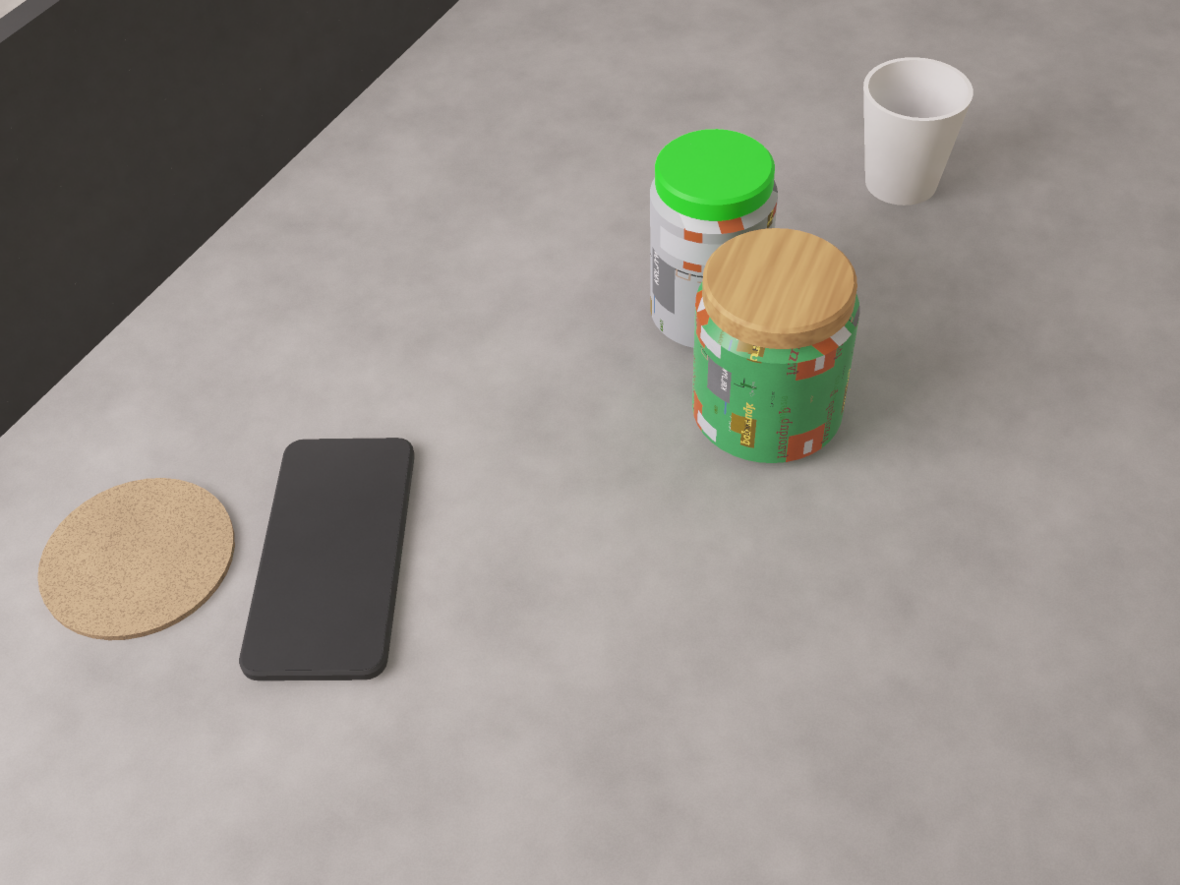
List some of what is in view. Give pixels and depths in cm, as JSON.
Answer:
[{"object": "cup", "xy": [906, 142], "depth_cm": 81.5}, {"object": "jar", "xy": [702, 215], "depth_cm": 70.1}]

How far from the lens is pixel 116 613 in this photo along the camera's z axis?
0.67 meters

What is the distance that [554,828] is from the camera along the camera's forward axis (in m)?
0.59

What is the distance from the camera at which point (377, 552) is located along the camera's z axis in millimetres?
687

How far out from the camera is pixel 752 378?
66.8 cm

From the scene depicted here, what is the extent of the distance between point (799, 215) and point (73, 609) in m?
0.51

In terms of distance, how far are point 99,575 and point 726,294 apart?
0.36m

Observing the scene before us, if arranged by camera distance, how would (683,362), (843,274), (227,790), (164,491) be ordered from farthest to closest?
(683,362), (164,491), (843,274), (227,790)

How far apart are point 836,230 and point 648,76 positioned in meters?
0.22

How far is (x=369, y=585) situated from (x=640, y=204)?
1.129 feet

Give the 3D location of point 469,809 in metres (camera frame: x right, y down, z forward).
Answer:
(-0.056, 0.171, 0.600)

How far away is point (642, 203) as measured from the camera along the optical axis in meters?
0.88

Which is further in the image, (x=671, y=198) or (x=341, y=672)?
(x=671, y=198)

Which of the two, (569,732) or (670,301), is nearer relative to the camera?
(569,732)

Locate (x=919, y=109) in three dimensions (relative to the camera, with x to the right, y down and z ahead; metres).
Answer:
(0.220, -0.222, 0.861)

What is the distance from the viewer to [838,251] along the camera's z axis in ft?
2.23

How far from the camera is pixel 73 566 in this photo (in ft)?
2.27

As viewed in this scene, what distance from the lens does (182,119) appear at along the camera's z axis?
0.95 meters
